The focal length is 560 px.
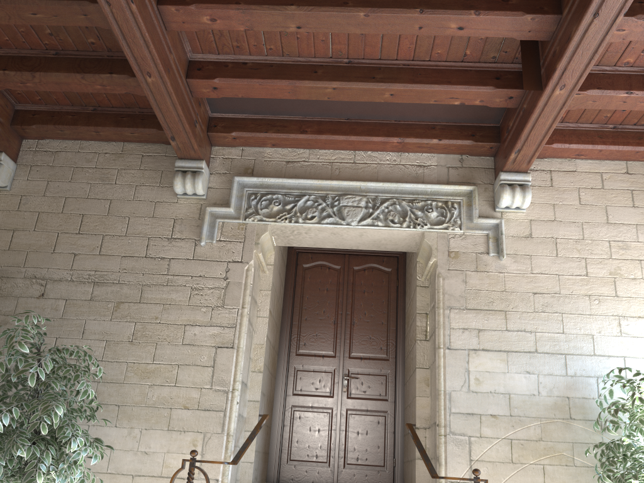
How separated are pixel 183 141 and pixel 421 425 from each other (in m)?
2.52

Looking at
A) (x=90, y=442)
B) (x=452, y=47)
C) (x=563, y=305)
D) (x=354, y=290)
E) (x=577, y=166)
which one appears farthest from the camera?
(x=354, y=290)

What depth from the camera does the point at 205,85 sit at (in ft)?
11.6

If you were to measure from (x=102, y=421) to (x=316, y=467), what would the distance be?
5.87 ft

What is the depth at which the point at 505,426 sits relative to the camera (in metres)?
3.43

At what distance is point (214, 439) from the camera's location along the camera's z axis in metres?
3.46

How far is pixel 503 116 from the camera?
12.7 ft

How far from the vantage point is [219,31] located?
3.32m

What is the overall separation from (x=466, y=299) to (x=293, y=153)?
1.64 m

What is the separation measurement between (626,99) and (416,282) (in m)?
1.81

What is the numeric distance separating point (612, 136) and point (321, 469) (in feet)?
10.9

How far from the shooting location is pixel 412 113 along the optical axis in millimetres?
3916

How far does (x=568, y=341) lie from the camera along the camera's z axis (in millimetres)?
3600

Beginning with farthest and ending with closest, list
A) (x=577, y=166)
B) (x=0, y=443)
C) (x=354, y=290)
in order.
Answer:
(x=354, y=290) → (x=577, y=166) → (x=0, y=443)

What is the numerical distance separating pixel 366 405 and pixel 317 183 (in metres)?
1.91

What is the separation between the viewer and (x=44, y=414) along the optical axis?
2.76 meters

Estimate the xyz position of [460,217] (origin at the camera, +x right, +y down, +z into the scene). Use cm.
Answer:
(98, -35, 392)

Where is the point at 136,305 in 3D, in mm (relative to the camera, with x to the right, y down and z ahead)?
(-1261, 257, 3781)

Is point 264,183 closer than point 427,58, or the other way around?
point 427,58

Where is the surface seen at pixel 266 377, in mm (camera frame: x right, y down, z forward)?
(-417, 820, 4170)

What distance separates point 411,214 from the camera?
12.8ft

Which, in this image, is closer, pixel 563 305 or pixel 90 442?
pixel 90 442
